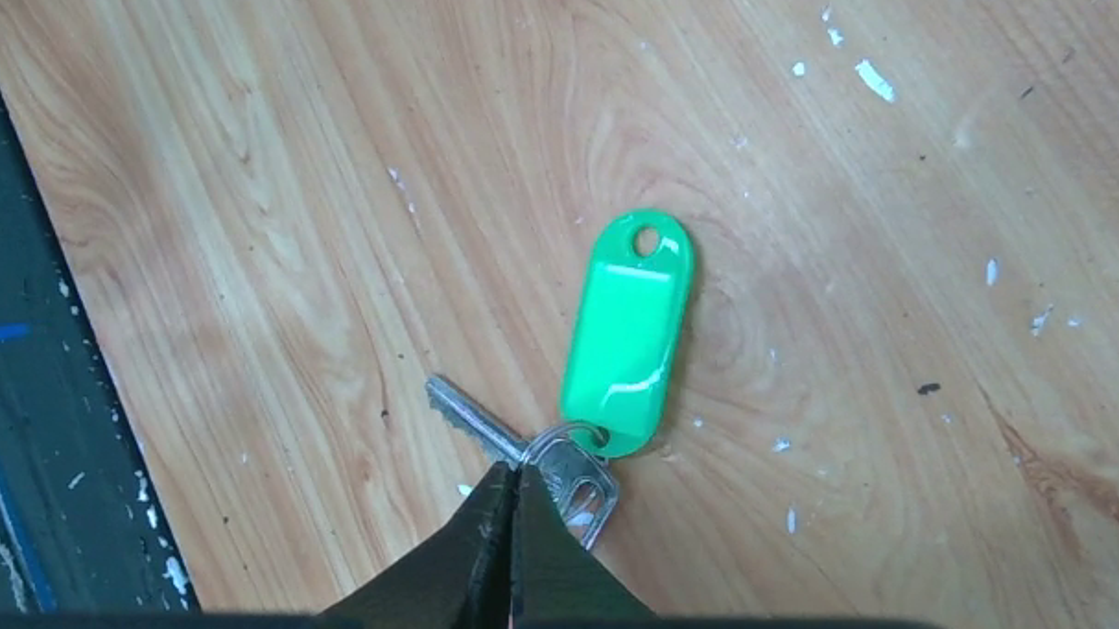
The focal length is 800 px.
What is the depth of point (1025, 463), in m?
0.129
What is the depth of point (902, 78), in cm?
13.5
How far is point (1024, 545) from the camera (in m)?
0.129
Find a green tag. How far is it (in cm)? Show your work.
Pixel: (636, 284)
Edges: (576, 321), (675, 343)
Size in the image = √((675 - 576)² + (343 - 321)²) = 101 px
Physical size ≈ 2.0 cm
Distance from the camera = focal length × physical size / size in the image = 800 × 2.0 / 101 = 15.8 cm
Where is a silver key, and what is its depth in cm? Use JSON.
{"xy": [583, 484], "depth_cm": 16.3}
